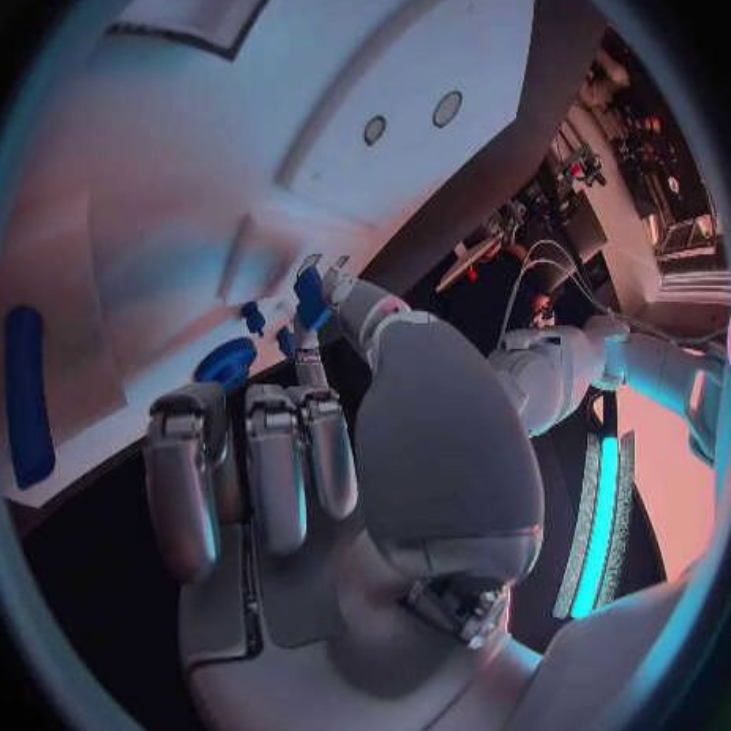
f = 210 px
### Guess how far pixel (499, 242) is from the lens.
about 119.2 cm

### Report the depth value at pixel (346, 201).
about 10.9 cm

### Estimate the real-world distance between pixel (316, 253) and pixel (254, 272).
about 4.6 cm

